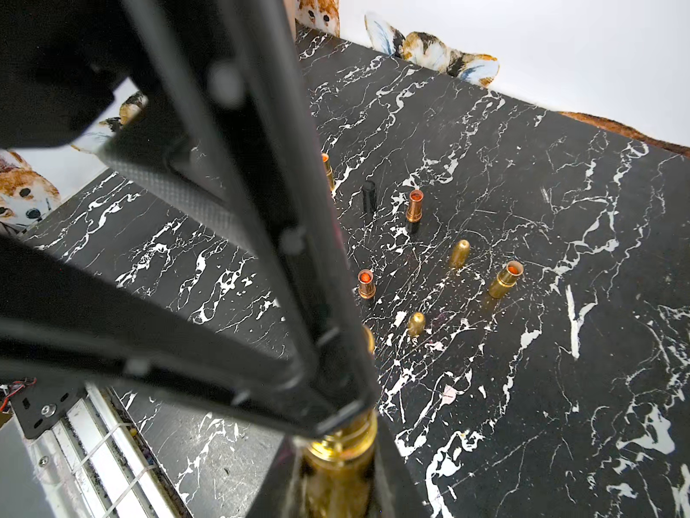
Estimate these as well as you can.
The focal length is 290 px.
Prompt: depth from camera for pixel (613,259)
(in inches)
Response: 14.0 in

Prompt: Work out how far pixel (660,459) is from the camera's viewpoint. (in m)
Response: 0.270 m

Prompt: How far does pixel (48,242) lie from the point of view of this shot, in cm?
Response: 48.5 cm

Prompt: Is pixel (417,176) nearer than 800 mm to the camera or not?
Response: yes

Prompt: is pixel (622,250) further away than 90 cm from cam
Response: no

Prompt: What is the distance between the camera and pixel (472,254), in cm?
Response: 38.1 cm

